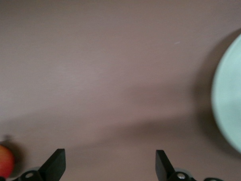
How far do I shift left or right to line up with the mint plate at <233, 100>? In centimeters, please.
18 centimeters to the right
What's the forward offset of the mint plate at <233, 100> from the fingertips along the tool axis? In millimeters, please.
Roughly 77 millimeters
